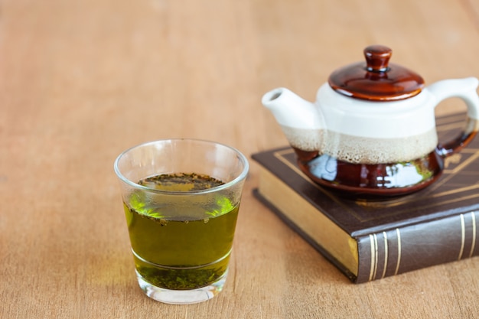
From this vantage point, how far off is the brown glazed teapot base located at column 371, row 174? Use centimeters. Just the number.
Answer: 71.2
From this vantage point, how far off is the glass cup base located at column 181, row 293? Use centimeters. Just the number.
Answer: 66.0
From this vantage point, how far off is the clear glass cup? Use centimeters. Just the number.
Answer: 63.8
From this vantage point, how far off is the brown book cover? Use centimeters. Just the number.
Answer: 69.8
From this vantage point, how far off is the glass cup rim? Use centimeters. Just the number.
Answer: 62.9
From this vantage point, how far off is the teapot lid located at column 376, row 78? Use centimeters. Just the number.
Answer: 70.7
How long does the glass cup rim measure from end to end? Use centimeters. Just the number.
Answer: 8.3
